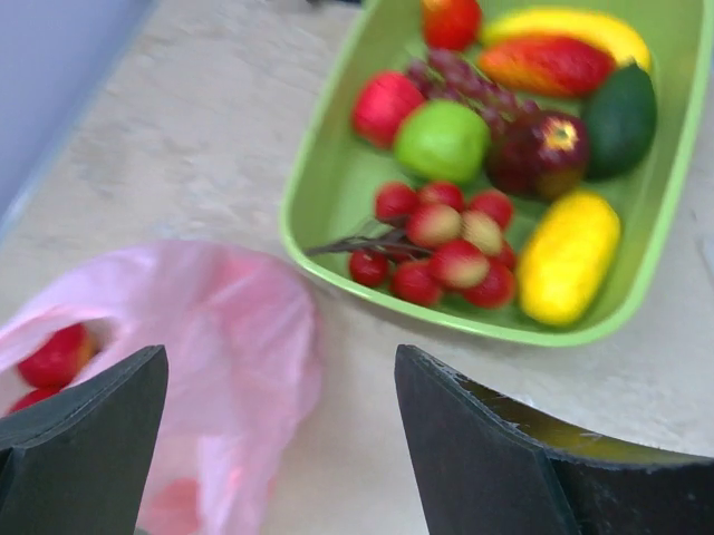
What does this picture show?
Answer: A gripper's two dark jaws are above a pale surface that holds a green container of assorted fruit and a pink plastic bag with red items inside.
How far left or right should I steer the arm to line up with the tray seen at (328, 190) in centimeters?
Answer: 4.4 centimetres right
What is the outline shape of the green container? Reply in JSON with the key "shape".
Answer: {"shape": "rectangle with rounded corners"}
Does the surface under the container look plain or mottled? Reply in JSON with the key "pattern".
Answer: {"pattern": "mottled"}
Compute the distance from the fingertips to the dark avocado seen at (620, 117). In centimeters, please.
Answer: 38.8 centimetres
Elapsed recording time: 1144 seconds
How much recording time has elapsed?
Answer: The elapsed recording time is 1144 seconds.
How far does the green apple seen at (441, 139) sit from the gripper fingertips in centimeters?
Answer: 31.9 centimetres
